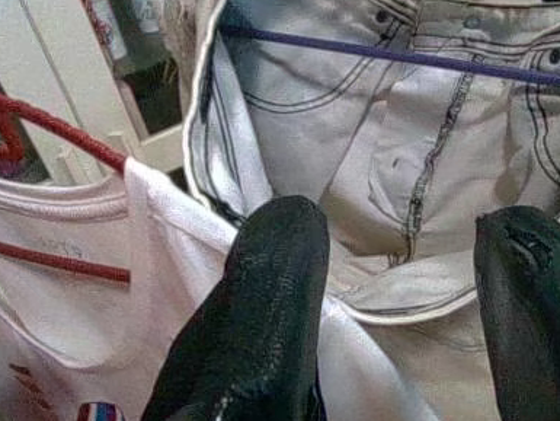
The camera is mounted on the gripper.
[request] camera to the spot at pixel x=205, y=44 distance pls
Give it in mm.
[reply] 311
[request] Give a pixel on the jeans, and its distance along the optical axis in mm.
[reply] x=463, y=168, 367 millimeters
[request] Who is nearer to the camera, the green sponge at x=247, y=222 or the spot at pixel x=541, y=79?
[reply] Not visible
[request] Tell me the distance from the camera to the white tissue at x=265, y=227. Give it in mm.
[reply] Not in the image
